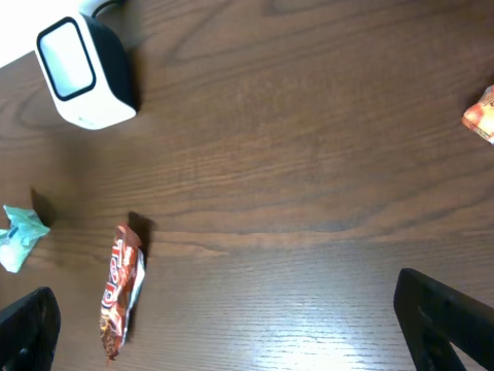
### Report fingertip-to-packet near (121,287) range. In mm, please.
Around 342mm to the packet near (121,287).

